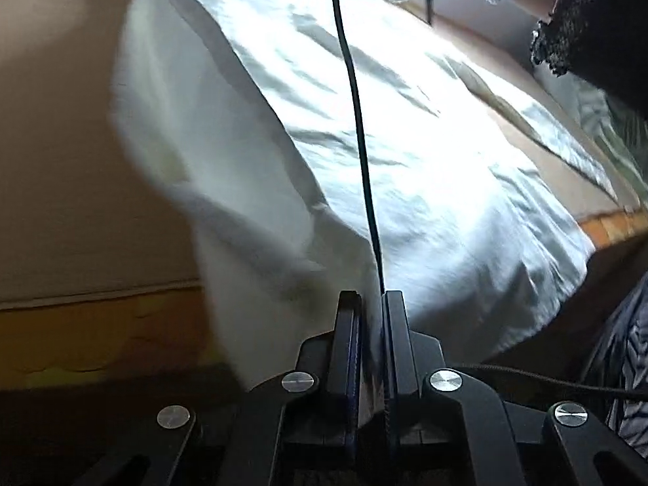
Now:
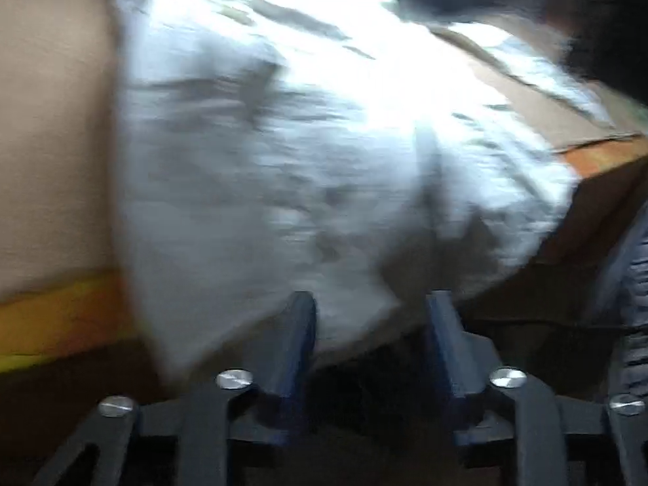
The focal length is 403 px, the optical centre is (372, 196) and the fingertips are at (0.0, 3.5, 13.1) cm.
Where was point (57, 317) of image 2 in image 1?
[118, 332]
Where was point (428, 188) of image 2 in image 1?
[485, 243]
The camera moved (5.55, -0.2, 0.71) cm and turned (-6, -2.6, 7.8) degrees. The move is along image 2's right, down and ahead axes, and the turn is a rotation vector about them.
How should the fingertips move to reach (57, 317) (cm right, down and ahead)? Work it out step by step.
Match in image 1: (118, 332)
Lens distortion: too large to triangulate
Estimated depth ≈ 13.7 cm
Right of the camera ≈ -14.5 cm
Down from the camera ≈ 5.6 cm
Offset = (right, down, depth) - fingertips = (-14.5, 5.6, 13.7) - (0.0, 3.5, 13.1) = (-14.5, 2.1, 0.6) cm
Is that point where the fingertips would close? no
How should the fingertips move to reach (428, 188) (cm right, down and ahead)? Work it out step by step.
Match in image 1: (485, 243)
Lens distortion: small
With the camera's turn undone = (485, 243) rotated by (6, 2.6, -7.8) degrees = (507, 184)
Shift in x = 507 - 428 = 79 px
Pixels from centre = 507 - 372 = 135 px
Depth = (focal length × move right - pixels from centre × move ahead) / shift = (403 × 5.55 - 135 × 0.71) / 79 = (2236.65 - 95.85) / 79 = 2140.8 / 79 = 27.1 cm
Right of the camera = (x - centre x) × depth / focal length = (428 - 372) × 27.1 / 403 = 3.8 cm
Down from the camera = (y - centre y) × depth / focal length = (188 - 196) × 27.1 / 403 = -0.5 cm
Offset = (right, down, depth) - fingertips = (3.8, -0.5, 27.1) - (0.0, 3.5, 13.1) = (3.8, -4.0, 14.0) cm
Is that point where the fingertips would close? no
